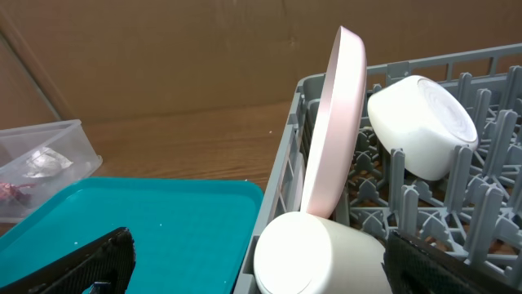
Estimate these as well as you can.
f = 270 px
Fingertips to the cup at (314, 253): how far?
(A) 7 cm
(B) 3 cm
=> A
